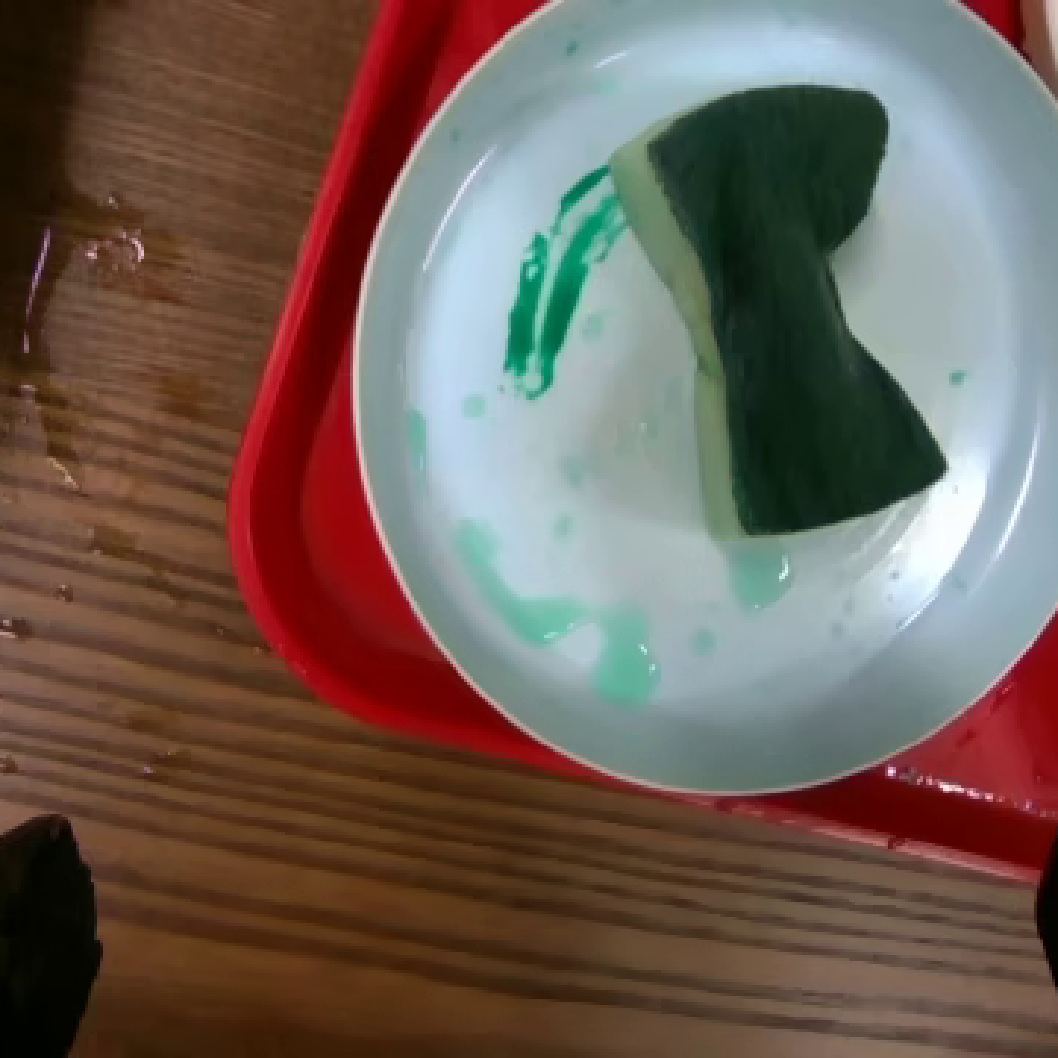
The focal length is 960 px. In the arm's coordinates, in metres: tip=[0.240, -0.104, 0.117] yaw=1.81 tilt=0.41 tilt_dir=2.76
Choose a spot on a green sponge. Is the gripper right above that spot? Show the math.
Green sponge: pixel (747, 177)
Where the gripper would land: (436, 622)
Gap right in the picture ≈ 0.060 m
Gap up in the picture ≈ 0.091 m
Picture right, in the arm's axes = (cos(yaw), sin(yaw)) = (cos(1.81), sin(1.81)) = (-0.237, 0.972)
Picture up, in the arm's axes = (-sin(yaw), cos(yaw)) = (-0.972, -0.237)
Move = gap right × picture right + gap up × picture up = 0.060 × (-0.237, 0.972) + 0.091 × (-0.972, -0.237) = (-0.103, 0.037) m
New position = tip + move = (0.240, -0.104) + (-0.103, 0.037) = (0.137, -0.067) m
Length of the move = √((-0.103)² + 0.037²) = 0.109 m
Lined up (within 0.02 m)? 0.109 ≥ 0.02, so no
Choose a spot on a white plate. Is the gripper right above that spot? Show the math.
White plate: pixel (765, 662)
Where the gripper would land: (436, 622)
Gap right in the picture ≈ 0.082 m
Gap up in the picture ≈ -0.017 m
Picture right, in the arm's axes = (cos(yaw), sin(yaw)) = (cos(1.81), sin(1.81)) = (-0.237, 0.972)
Picture up, in the arm's axes = (-sin(yaw), cos(yaw)) = (-0.972, -0.237)
Move = gap right × picture right + gap up × picture up = 0.082 × (-0.237, 0.972) + (-0.017) × (-0.972, -0.237) = (-0.003, 0.084) m
New position = tip + move = (0.240, -0.104) + (-0.003, 0.084) = (0.237, -0.020) m
Length of the move = √((-0.003)² + 0.084²) = 0.084 m
Lined up (within 0.02 m)? 0.084 ≥ 0.02, so no
